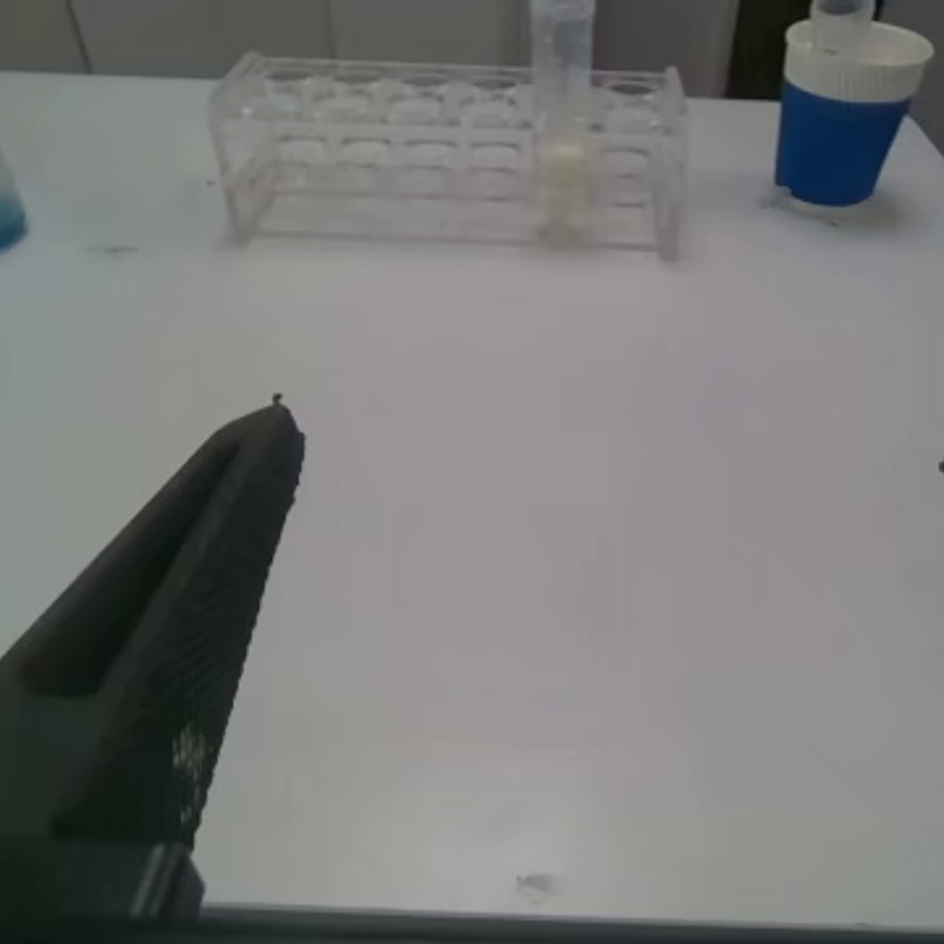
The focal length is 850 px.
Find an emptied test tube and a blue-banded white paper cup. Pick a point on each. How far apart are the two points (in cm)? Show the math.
Emptied test tube: at (562, 106), depth ≈ 42.9 cm
Blue-banded white paper cup: at (853, 87), depth ≈ 44.3 cm
Offset in the image plane ≈ 15.3 cm
Depth offset = 44.3 - 42.9 = 1.4 cm
Total distance = sqrt(offset in the image plane^2 + depth offset^2) = sqrt(15.3^2 + 1.4^2) = 15.4 cm
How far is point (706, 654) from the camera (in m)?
0.27
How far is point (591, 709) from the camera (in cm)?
25.5
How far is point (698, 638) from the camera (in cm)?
27.4
